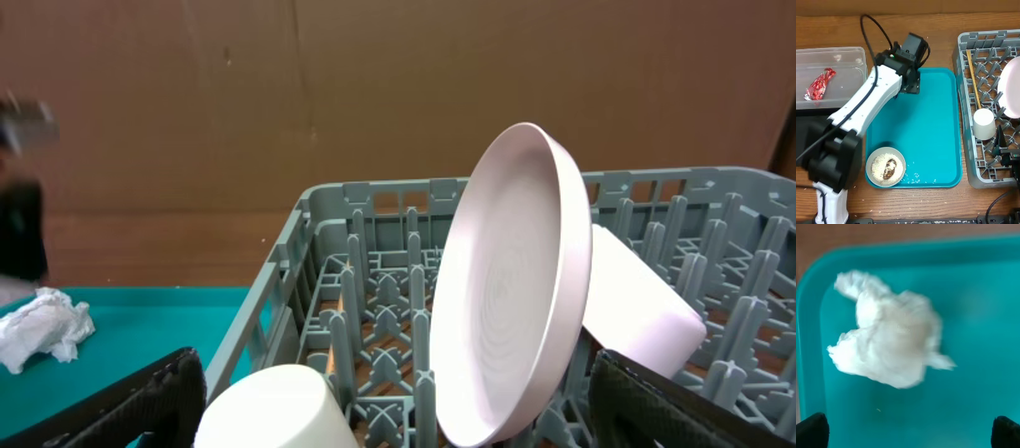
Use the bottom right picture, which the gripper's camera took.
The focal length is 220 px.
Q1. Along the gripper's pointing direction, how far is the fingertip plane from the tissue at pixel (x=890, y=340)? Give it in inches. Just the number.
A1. 2.9

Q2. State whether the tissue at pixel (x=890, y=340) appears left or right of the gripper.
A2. left

